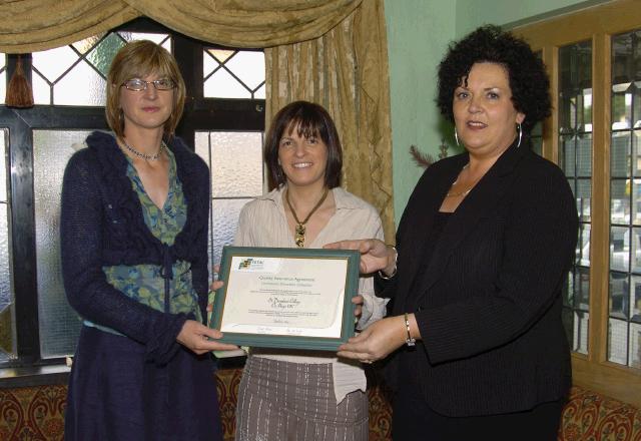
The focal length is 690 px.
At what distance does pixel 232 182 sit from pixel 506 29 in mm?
1766

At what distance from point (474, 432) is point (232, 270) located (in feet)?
2.94

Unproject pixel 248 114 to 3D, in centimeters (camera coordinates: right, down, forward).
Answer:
(-41, -61, 400)

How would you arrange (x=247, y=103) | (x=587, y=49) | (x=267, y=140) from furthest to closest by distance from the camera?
(x=247, y=103) > (x=587, y=49) > (x=267, y=140)

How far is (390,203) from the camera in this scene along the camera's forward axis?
12.8ft

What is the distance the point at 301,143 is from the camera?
2568 mm

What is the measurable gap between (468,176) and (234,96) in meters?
2.11

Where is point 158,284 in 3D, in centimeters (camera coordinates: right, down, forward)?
(-50, 20, 217)

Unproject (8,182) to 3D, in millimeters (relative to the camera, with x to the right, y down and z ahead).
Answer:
(-1597, -192, 3553)

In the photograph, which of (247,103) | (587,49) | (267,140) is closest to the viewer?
(267,140)

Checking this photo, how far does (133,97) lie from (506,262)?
1.26 metres

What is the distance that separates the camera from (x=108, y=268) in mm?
2139

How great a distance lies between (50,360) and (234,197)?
1332 millimetres

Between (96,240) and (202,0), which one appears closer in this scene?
(96,240)

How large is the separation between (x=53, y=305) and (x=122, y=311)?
1.84 metres

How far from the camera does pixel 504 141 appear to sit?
211 centimetres

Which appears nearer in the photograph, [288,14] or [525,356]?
[525,356]

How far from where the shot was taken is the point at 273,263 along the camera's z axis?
223cm

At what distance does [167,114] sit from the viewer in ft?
7.57

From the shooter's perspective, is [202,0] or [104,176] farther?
[202,0]

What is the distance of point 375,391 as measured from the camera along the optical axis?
3.65 metres

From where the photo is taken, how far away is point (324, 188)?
2643mm

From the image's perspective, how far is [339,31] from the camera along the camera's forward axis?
389 centimetres
